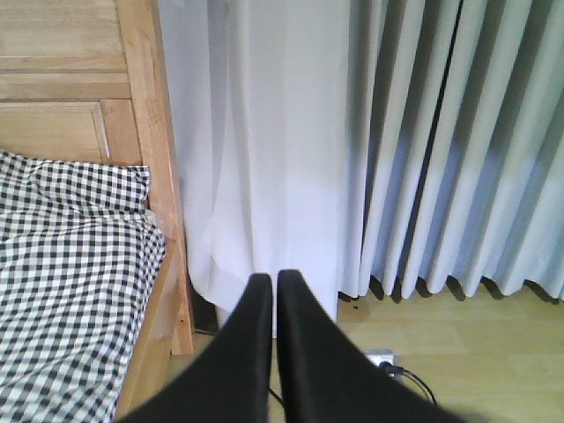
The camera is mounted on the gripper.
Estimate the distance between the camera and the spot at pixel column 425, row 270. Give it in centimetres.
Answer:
Approximately 144.2 centimetres.
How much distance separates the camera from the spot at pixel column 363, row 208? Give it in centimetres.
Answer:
That's 125.7 centimetres.
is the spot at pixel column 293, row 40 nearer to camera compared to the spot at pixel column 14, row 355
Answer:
No.
